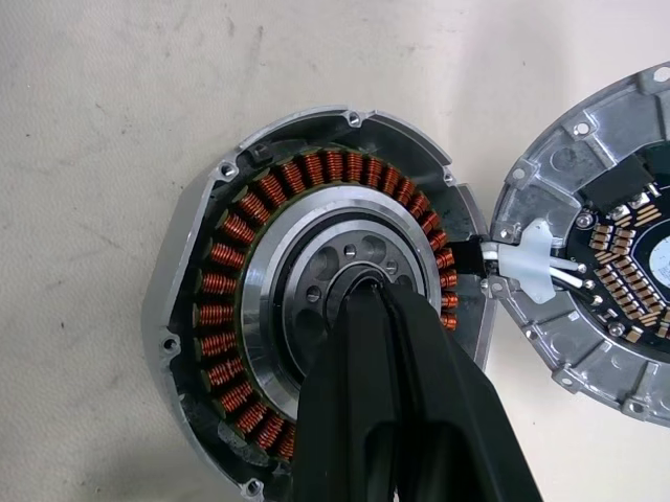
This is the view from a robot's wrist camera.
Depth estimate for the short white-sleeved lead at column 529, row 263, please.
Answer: 4.6 in
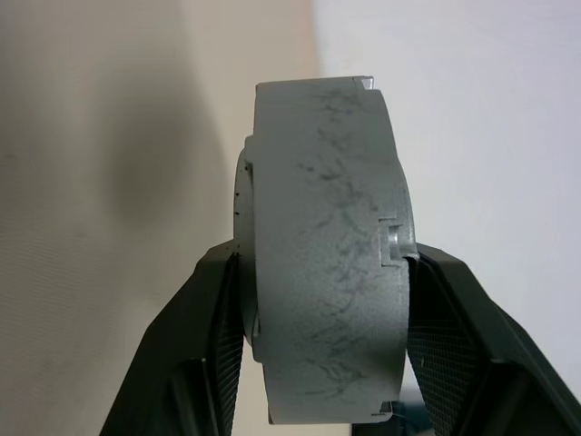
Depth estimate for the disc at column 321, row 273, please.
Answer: 2.6 in
